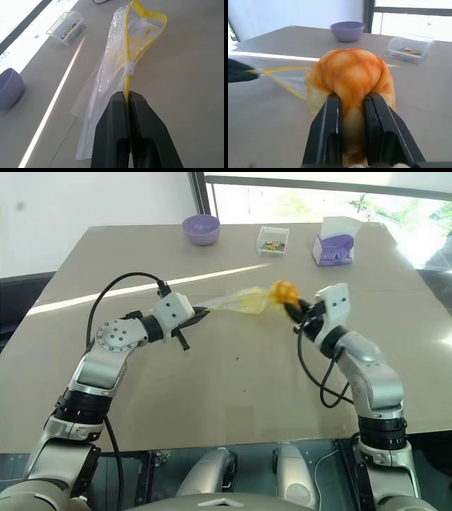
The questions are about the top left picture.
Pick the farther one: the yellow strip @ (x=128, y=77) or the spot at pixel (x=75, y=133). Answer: The spot at pixel (x=75, y=133).
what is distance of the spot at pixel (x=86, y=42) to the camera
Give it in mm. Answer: 371 mm.
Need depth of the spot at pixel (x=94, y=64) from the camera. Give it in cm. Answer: 29.7 cm.
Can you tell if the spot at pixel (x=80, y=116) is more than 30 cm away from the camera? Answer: No.
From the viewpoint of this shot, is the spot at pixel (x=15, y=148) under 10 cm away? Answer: No.
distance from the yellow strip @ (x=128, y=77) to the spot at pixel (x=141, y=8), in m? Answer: 0.111 m.
